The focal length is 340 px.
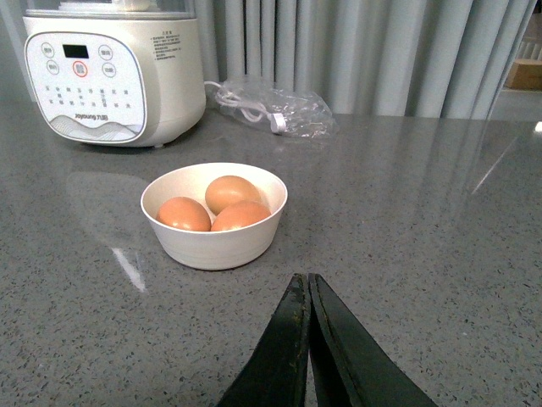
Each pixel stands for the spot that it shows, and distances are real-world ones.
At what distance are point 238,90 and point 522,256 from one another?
1.660ft

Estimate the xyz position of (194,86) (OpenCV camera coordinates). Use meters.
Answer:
(-0.114, -0.179, 0.498)

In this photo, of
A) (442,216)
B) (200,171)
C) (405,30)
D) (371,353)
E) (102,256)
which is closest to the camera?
(371,353)

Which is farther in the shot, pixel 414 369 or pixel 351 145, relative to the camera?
pixel 351 145

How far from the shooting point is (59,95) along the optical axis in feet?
1.367

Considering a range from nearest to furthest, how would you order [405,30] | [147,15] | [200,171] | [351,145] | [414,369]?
[414,369] < [200,171] < [147,15] < [351,145] < [405,30]

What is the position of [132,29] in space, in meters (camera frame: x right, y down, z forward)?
(-0.160, -0.205, 0.385)

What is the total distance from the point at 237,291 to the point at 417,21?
586 millimetres

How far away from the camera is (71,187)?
0.379 meters

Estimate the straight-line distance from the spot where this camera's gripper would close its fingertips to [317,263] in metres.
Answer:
0.181

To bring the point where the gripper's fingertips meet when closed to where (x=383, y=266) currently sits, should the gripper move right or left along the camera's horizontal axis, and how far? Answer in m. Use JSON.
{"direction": "right", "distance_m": 0.083}

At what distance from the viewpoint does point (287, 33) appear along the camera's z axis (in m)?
0.610

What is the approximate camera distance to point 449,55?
612 millimetres

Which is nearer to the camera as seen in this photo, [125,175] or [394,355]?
[394,355]

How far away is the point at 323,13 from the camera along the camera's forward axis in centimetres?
60.4

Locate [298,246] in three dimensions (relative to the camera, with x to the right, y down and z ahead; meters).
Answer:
(0.024, 0.034, 0.296)

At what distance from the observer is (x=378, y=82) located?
66.8cm

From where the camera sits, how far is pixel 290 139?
53.4 centimetres

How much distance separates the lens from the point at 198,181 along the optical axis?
322mm

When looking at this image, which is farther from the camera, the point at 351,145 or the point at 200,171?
the point at 351,145

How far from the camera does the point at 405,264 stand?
27.8 cm

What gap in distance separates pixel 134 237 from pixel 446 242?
0.283 metres

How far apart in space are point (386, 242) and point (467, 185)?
184mm

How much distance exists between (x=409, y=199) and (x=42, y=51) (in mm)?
459

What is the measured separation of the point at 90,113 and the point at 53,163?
0.269 feet

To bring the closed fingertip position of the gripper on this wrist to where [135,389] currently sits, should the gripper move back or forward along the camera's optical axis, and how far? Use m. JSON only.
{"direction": "forward", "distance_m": 0.082}

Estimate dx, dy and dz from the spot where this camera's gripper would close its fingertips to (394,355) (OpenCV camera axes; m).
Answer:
(0.067, 0.068, 0.104)
